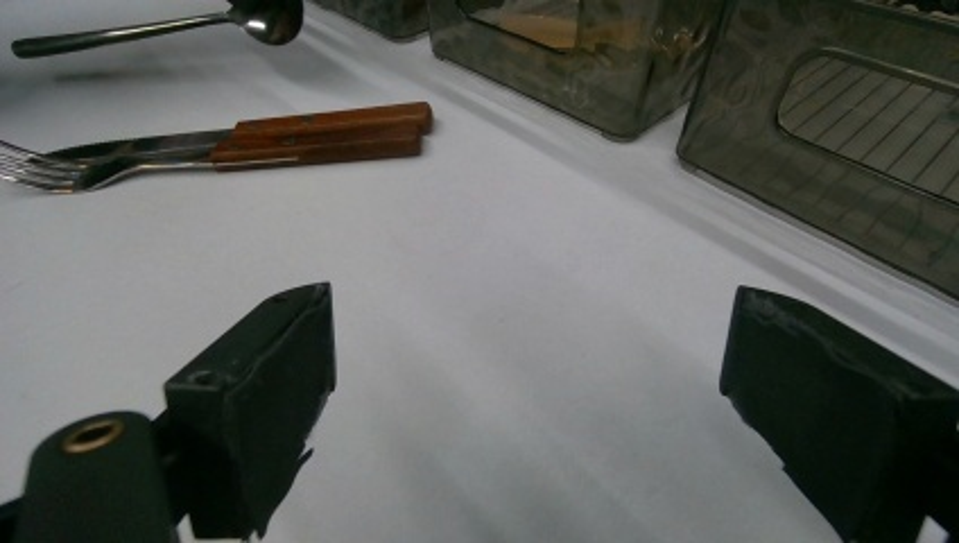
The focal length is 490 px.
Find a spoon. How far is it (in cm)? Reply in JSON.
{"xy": [268, 28], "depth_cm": 25.3}
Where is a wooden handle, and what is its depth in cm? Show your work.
Pixel: (240, 152)
Opposite edges: (211, 156), (418, 139)
Size in the image = √((418 − 211)² + (156 − 139)²) = 208 px
Real size ≈ 9.7 cm
Distance from the camera = focal length × real size / size in the image = 490 × 9.7 / 208 = 22.9 cm
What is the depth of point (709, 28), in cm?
22.2
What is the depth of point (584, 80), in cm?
22.8
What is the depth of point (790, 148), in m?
0.18
